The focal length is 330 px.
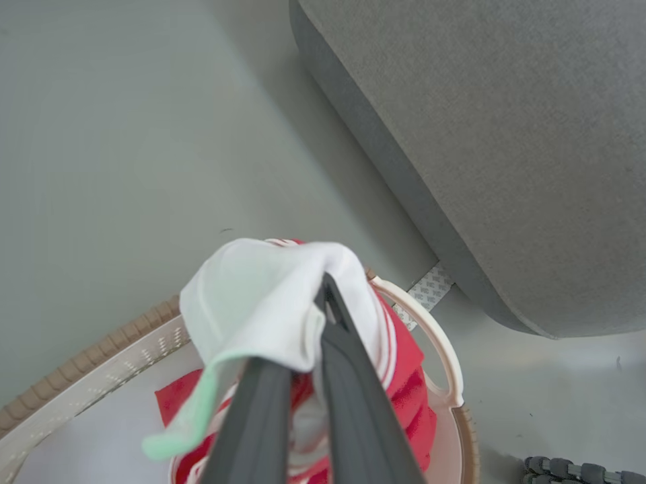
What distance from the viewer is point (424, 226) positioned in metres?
0.418

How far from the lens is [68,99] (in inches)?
12.99

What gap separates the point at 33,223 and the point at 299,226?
0.270m

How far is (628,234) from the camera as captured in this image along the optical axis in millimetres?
266

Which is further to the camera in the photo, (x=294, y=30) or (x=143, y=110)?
(x=294, y=30)

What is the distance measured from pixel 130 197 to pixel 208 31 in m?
0.276

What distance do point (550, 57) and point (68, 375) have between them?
1.220ft

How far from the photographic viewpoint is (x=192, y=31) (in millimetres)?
435

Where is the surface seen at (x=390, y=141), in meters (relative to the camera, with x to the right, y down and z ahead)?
(0.077, -0.114, 0.382)

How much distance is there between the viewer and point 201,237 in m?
0.346

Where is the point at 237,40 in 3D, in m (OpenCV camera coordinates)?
(-0.121, -0.288, 0.466)

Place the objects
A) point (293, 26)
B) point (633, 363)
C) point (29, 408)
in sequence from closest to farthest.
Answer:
point (29, 408), point (293, 26), point (633, 363)

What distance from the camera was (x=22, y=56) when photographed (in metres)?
0.322

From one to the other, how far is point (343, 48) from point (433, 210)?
0.206m

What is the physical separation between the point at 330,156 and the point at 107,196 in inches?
11.19

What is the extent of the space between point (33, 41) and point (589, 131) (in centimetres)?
54.2

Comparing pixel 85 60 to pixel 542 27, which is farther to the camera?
pixel 85 60

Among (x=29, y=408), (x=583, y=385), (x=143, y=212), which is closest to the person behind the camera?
(x=29, y=408)

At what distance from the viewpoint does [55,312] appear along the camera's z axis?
0.262m

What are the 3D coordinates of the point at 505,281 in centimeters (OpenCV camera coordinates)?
(19.3, 4.2, 35.4)

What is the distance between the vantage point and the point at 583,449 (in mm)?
491

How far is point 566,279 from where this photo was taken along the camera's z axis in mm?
311

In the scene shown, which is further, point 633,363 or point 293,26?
point 633,363
